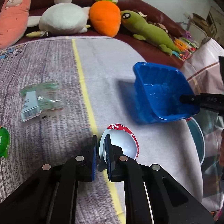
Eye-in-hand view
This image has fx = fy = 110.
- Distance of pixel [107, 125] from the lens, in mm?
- 174 mm
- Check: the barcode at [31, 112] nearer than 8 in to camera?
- yes
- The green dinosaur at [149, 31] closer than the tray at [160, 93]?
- no
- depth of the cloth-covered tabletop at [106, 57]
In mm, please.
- 277 mm
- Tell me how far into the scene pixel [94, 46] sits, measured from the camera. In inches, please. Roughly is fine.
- 12 in
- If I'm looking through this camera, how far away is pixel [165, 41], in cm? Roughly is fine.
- 62 cm
